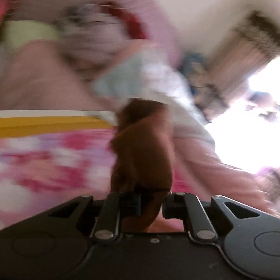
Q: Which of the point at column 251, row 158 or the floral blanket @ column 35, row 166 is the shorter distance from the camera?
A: the floral blanket @ column 35, row 166
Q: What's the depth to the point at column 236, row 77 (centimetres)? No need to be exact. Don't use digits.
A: two hundred one centimetres
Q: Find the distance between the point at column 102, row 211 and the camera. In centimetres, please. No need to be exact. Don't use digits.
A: eight centimetres
